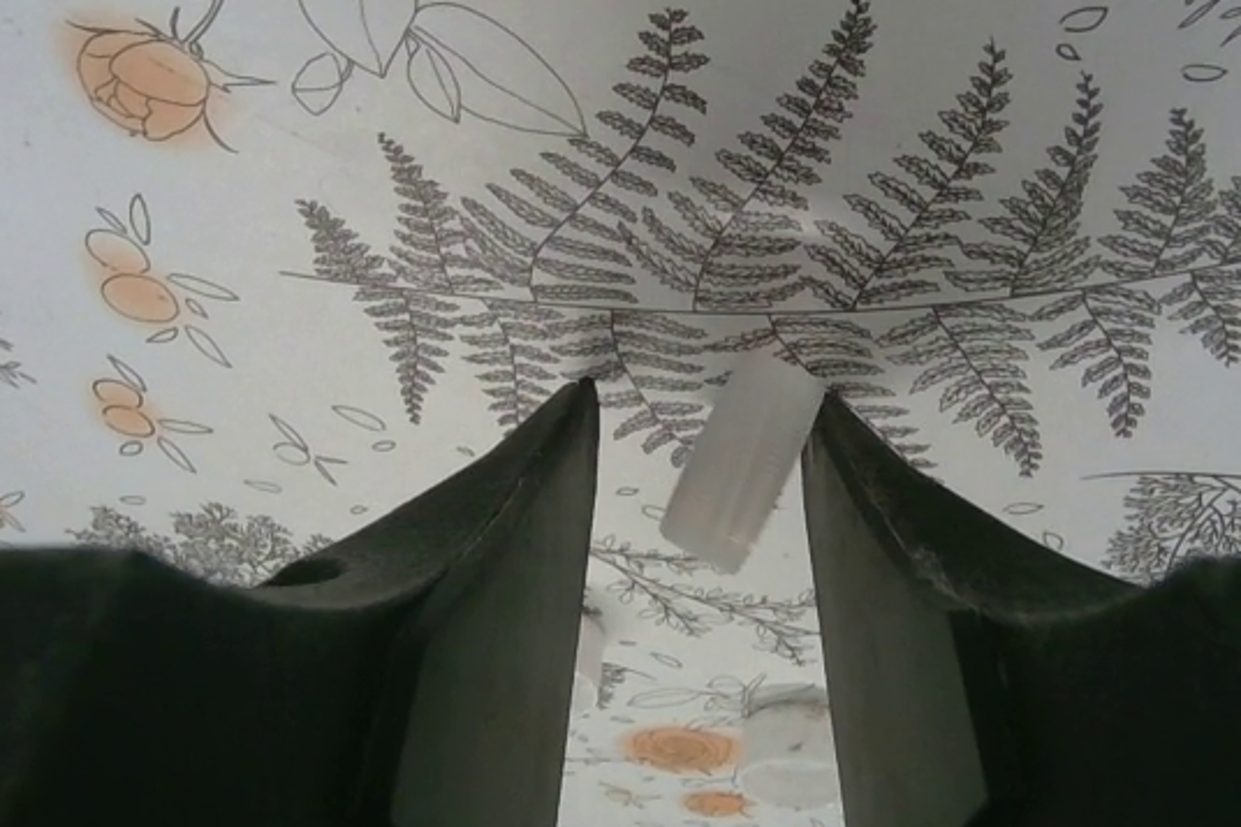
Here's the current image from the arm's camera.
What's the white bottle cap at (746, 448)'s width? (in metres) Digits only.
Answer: 0.016
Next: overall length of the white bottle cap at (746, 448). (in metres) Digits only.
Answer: 0.035
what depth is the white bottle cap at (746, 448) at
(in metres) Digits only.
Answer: 0.148
